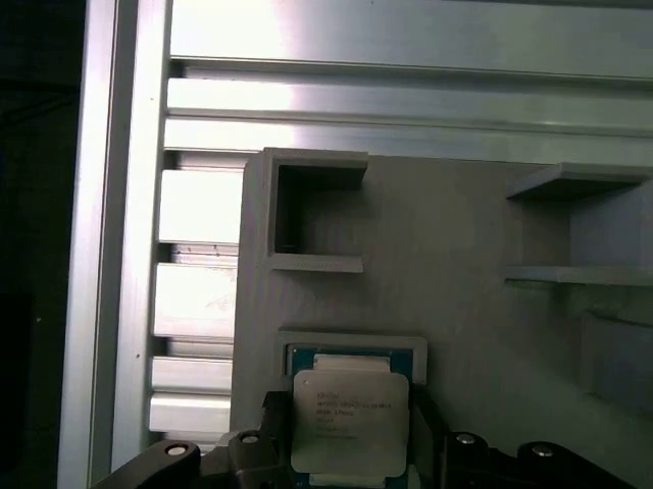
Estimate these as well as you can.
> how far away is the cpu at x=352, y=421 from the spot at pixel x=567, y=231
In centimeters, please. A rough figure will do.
Roughly 11 cm.
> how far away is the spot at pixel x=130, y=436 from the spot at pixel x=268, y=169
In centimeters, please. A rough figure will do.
Roughly 13 cm.
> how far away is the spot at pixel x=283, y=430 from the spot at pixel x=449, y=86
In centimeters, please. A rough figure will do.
Roughly 15 cm.
